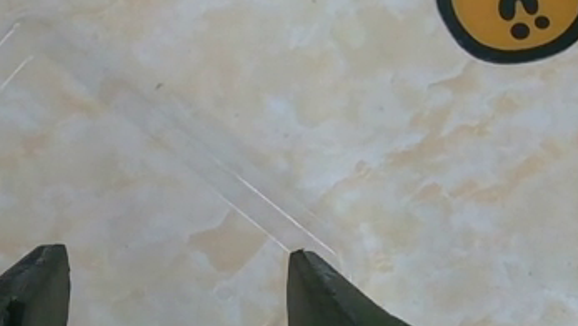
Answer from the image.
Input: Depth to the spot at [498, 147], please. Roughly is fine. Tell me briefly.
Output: The spot at [498, 147] is at a depth of 39 centimeters.
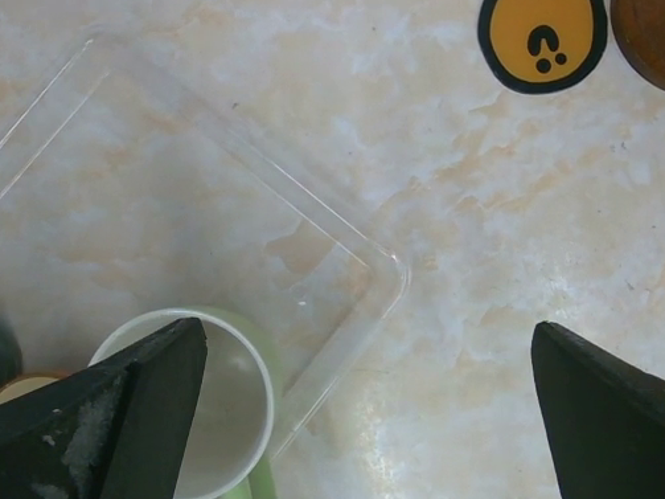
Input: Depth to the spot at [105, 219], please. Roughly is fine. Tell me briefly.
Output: The spot at [105, 219] is at a depth of 35 centimeters.
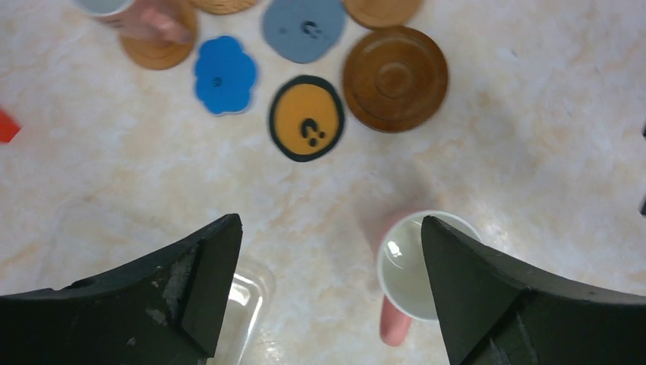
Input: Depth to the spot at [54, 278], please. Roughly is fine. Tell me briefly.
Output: The spot at [54, 278] is at a depth of 36 centimeters.
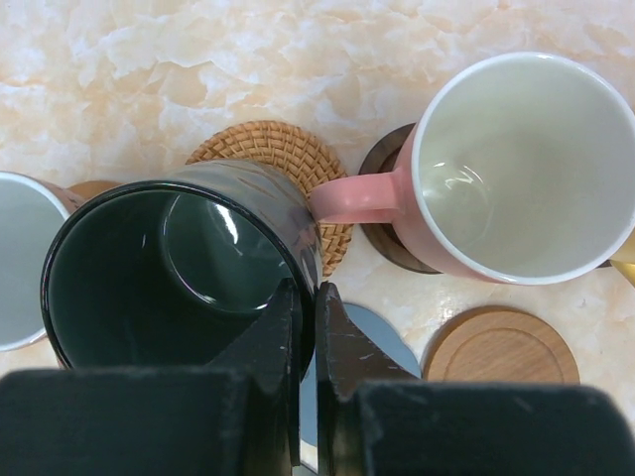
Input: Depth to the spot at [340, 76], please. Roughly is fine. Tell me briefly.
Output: The spot at [340, 76] is at a depth of 26 centimeters.
